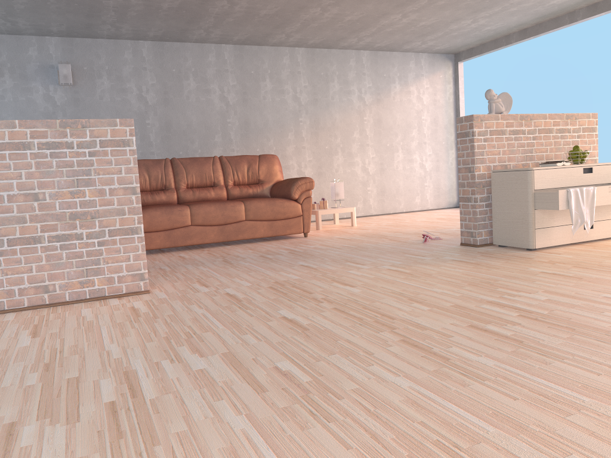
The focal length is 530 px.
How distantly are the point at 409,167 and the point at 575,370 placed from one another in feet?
22.5

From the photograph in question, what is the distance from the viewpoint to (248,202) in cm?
547

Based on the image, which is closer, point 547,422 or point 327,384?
point 547,422

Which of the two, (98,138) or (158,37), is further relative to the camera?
(158,37)

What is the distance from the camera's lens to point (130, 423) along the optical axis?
1452mm

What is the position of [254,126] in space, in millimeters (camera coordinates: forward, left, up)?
(7237, 698, 1408)

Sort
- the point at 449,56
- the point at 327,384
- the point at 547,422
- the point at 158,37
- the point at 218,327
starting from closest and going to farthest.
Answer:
the point at 547,422 < the point at 327,384 < the point at 218,327 < the point at 158,37 < the point at 449,56

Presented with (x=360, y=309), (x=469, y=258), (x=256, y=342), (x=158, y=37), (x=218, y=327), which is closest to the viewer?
(x=256, y=342)

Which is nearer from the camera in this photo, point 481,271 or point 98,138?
point 98,138

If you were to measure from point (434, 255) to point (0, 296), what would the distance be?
9.42 ft

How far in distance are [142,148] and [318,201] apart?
8.33 feet

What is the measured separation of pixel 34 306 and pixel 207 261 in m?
1.61

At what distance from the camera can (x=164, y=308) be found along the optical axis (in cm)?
282

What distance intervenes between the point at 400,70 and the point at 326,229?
315cm

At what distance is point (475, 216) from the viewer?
4251mm

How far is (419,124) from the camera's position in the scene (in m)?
8.32

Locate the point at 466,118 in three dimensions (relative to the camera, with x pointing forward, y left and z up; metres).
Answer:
(4.23, -1.29, 0.89)

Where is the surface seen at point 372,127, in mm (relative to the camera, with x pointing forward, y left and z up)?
(7986, -1013, 1535)

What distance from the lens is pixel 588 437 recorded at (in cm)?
123

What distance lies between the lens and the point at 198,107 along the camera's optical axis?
6.91 meters

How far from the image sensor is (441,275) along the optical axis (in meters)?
3.23

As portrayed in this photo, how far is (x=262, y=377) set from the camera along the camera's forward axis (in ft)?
5.68

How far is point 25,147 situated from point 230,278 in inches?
57.1
